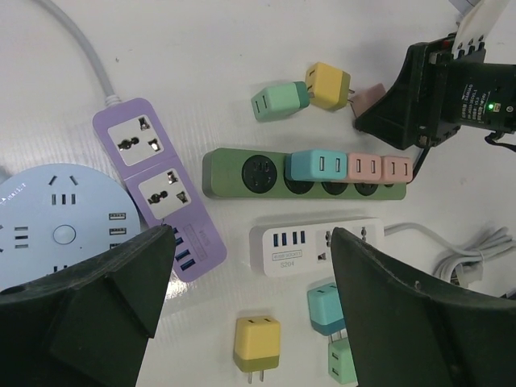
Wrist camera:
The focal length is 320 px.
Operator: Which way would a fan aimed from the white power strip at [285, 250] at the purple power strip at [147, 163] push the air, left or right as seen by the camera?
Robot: left
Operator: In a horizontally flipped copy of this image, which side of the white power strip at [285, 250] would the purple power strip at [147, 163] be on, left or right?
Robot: right
